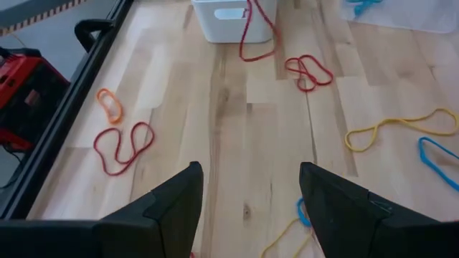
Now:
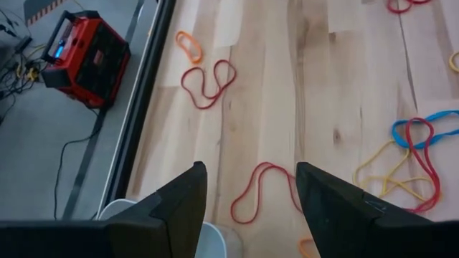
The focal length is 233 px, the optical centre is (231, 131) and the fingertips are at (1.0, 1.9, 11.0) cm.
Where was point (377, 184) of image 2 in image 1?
out of view
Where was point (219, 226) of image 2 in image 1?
out of view
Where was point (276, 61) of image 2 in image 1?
[195, 127]
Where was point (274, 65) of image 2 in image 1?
[192, 132]
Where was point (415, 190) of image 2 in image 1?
out of view
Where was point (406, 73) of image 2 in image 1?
[311, 147]
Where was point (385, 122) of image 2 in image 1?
[291, 198]
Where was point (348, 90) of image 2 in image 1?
[260, 162]
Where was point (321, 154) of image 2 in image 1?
[231, 230]
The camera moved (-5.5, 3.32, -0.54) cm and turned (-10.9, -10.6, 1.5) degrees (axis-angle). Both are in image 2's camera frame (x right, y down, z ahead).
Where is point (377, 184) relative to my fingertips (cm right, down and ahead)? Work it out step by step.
In image 1: out of view, so can't triangulate
Depth by eye ≈ 24.0 cm
Right of the camera ≈ 15.2 cm
Down from the camera ≈ 5.6 cm
Offset = (right, down, depth) − fingertips = (15.2, 5.6, 24.0) − (1.0, 1.9, 11.0) = (14.2, 3.7, 13.0) cm
Between the fingers? no
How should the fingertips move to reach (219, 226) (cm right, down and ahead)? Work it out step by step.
In image 1: out of view, so can't triangulate
Depth by eye ≈ 26.6 cm
Right of the camera ≈ -1.4 cm
Down from the camera ≈ 11.0 cm
Offset = (right, down, depth) − fingertips = (-1.4, 11.0, 26.6) − (1.0, 1.9, 11.0) = (-2.4, 9.1, 15.6) cm
Between the fingers? no
